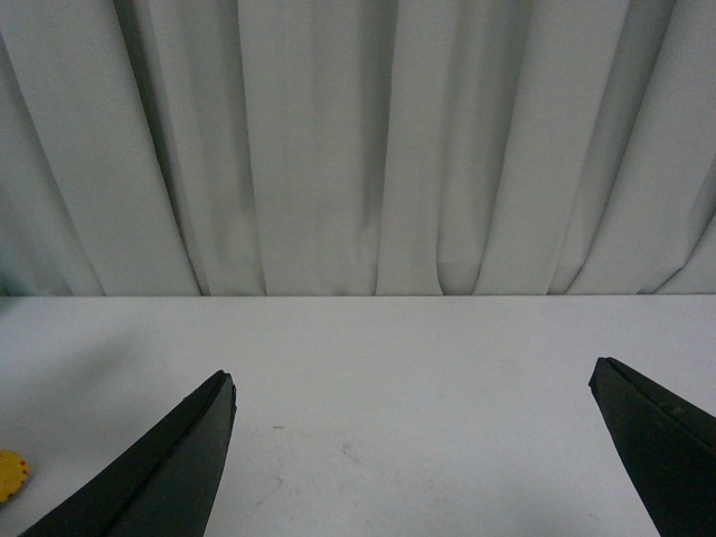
Between the spot at pixel (113, 369) and the spot at pixel (615, 406), the one closer to the camera is the spot at pixel (615, 406).
From the lens, the spot at pixel (328, 243) is about 21.2 inches away.
The real-world distance between the spot at pixel (113, 369) and the spot at pixel (30, 423) is approximately 3.4 inches.
The spot at pixel (30, 423) has a depth from the camera of 16.5 inches.
The estimated depth of the spot at pixel (423, 374) from the camera is 18.6 inches.
From the viewpoint of this photo, the spot at pixel (580, 124) is 17.3 inches away.
A straight line from the spot at pixel (328, 243) to the spot at pixel (580, 124) would be 11.7 inches long.
